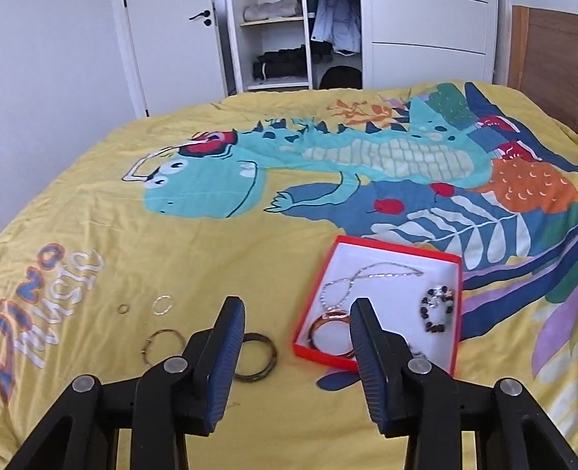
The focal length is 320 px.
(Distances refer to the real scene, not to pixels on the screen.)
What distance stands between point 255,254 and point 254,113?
0.729 meters

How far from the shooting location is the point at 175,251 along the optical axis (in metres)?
0.573

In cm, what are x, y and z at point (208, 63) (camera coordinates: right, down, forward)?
(-56.6, -117.6, 189.8)

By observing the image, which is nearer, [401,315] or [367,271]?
[401,315]

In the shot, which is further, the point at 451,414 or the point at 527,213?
the point at 527,213

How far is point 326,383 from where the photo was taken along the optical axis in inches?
14.10

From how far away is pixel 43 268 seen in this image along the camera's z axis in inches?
22.10

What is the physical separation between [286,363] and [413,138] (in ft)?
2.374

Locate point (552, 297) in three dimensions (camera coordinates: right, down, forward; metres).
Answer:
(0.420, 0.105, 0.368)

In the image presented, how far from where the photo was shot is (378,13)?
122.7 centimetres

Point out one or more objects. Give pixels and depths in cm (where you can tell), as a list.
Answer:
- orange bangle [331,329]
- red-rimmed white tray [400,260]: 48.5 cm
- dark bead bracelet [436,309]
- thin gold bangle [159,342]
- open wardrobe [290,4]: 141.2 cm
- dark bangle [259,358]

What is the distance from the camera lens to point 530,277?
1.340ft

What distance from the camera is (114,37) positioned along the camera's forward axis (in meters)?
1.882

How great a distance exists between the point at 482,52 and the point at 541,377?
165.1 centimetres

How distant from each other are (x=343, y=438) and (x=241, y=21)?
1832mm

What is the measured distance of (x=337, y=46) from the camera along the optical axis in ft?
4.618

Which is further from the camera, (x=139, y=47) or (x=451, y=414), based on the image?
(x=139, y=47)

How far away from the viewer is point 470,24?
1155mm
